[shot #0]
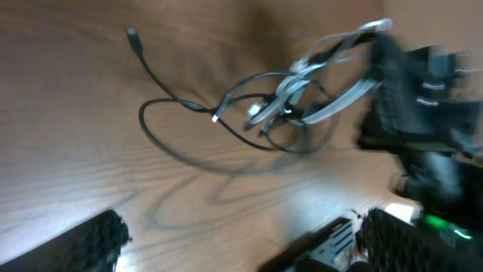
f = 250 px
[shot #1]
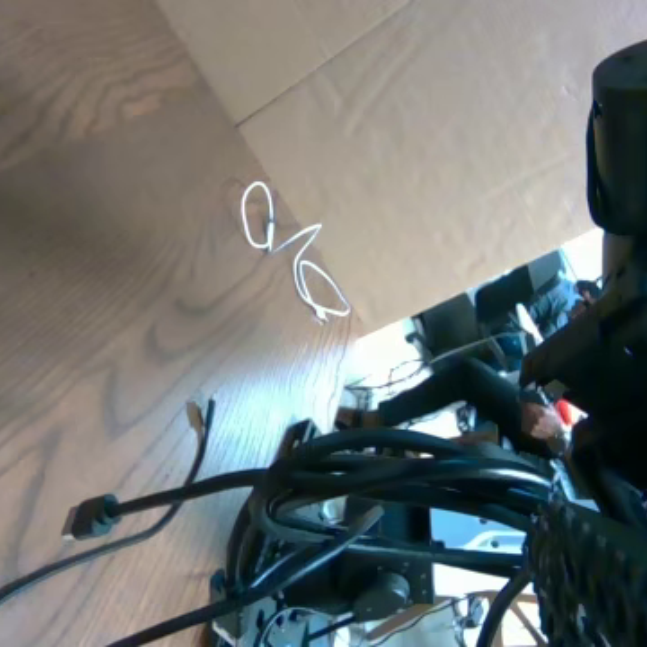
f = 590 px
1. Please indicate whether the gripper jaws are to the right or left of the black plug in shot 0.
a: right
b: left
a
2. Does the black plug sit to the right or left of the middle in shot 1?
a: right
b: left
b
